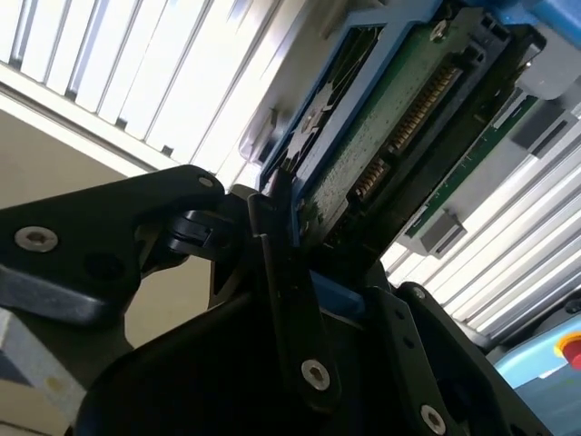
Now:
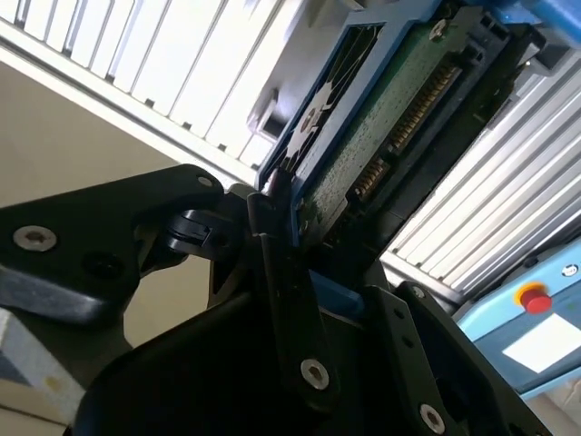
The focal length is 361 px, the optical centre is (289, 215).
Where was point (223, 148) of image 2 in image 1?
hidden
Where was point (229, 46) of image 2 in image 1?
[216, 57]
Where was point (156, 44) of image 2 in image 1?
[127, 55]
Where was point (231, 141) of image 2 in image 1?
[221, 167]
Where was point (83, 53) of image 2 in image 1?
[39, 64]
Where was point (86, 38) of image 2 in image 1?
[41, 47]
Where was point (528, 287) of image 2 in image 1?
[573, 337]
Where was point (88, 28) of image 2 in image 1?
[43, 34]
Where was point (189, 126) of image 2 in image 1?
[170, 151]
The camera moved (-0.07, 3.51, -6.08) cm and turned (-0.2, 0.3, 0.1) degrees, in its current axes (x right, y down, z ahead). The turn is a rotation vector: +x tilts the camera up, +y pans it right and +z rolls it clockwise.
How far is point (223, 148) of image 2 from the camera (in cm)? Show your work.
In image 1: hidden, so can't triangulate
Depth by eye: about 37.4 cm
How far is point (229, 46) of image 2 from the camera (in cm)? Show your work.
In image 1: (216, 57)
Lens distortion: small
Without the rotation = (216, 57) rotated by (0.2, -0.3, -0.1) degrees = (214, 55)
Disparity in x = 214 - 229 = -15 px
Pixels from centre = 214 - 289 = -75 px
Depth = (focal length * move right - pixels from centre * move ahead) / disparity = (361 * (-0.07) - (-75) * (-6.08)) / (-15) = (-25.27 - 456) / (-15) = -481.27 / (-15) = 32.1 cm
